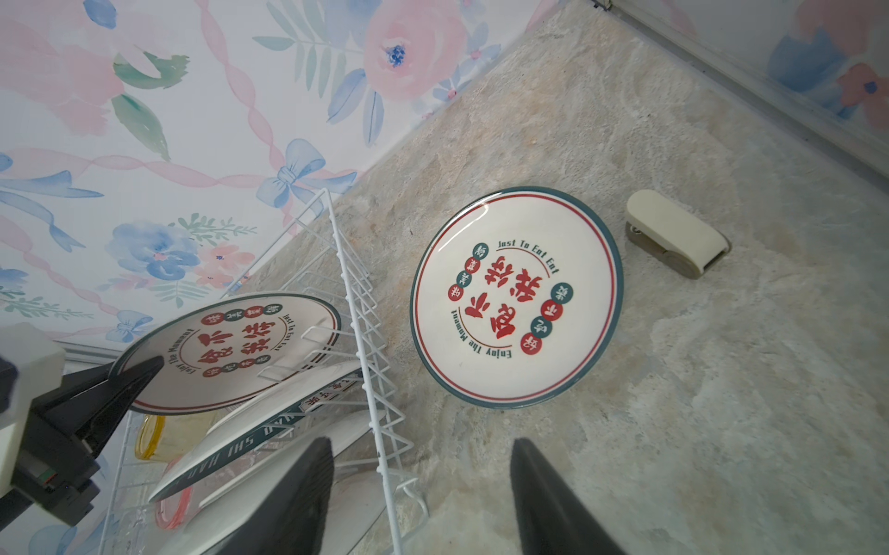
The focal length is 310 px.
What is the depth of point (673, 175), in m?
0.256
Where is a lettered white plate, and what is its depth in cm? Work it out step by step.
Position in the image: (516, 293)
Endpoints: (516, 188), (516, 407)
Size in pixels = 407 - 188 = 219 px
True size ≈ 19.2 cm
Distance from the camera = focal length * true size / size in pixels = 310 * 19.2 / 219 = 27.2 cm
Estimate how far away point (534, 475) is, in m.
0.076
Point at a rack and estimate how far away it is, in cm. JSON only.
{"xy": [331, 278], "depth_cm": 47.1}
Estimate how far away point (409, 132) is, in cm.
51.5
